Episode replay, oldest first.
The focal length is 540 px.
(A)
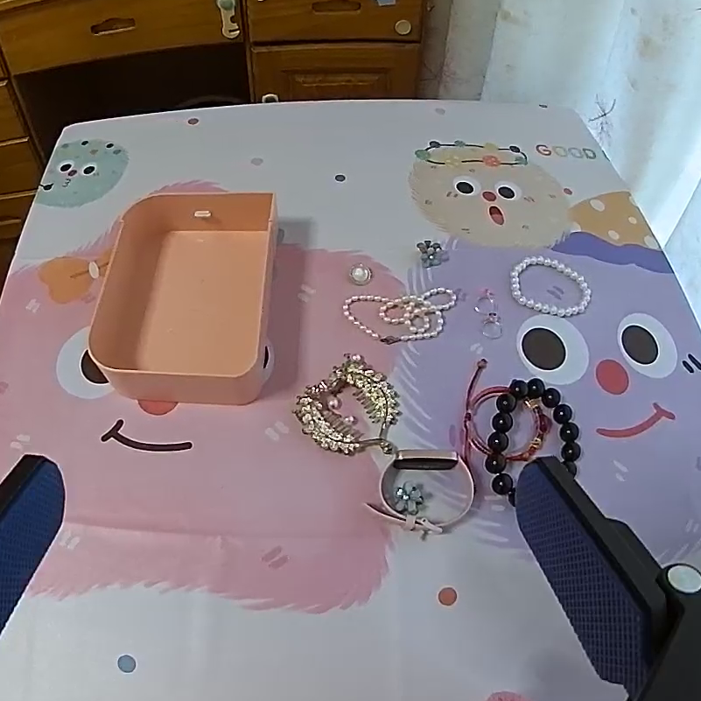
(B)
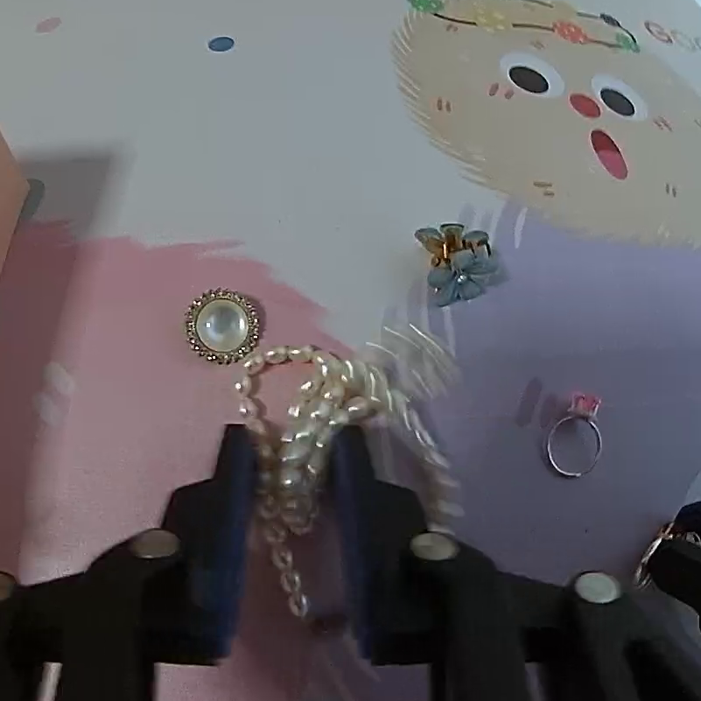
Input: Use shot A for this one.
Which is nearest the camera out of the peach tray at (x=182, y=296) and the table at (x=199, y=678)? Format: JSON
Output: {"result": "table"}
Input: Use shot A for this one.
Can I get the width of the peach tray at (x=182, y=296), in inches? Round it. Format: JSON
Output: {"result_in": 5}
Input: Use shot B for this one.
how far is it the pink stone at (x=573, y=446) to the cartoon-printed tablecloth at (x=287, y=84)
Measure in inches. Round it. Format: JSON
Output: {"result_in": 6}
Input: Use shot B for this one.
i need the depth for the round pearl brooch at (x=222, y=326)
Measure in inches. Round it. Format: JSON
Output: {"result_in": 6}
